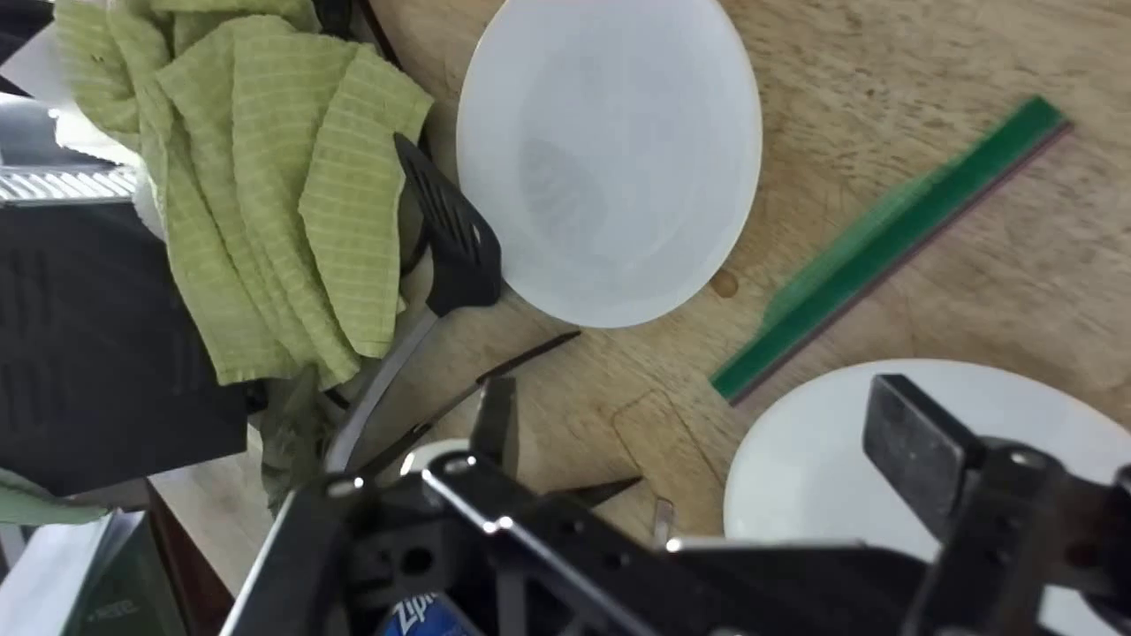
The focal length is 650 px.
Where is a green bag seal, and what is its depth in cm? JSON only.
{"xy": [889, 253], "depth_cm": 25.3}
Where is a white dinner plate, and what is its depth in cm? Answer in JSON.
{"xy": [813, 460], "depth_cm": 27.7}
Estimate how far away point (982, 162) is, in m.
0.229
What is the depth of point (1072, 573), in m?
0.114
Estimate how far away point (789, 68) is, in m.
0.261
